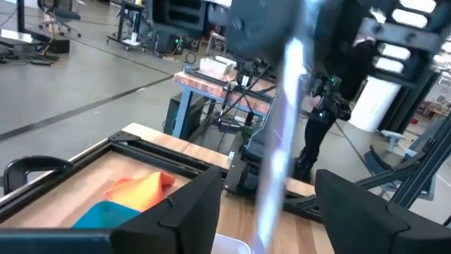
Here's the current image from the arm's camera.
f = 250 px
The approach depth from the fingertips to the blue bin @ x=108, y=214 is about 23.2 cm.
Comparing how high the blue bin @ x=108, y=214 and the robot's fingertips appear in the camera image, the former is lower.
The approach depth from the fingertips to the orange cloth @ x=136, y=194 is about 28.5 cm.
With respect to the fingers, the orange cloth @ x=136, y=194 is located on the left.
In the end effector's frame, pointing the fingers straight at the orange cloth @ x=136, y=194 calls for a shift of 20.8 cm to the left and 18.7 cm down.
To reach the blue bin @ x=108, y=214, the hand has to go left.
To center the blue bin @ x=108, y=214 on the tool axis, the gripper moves 23.2 cm to the left and 19.0 cm down.
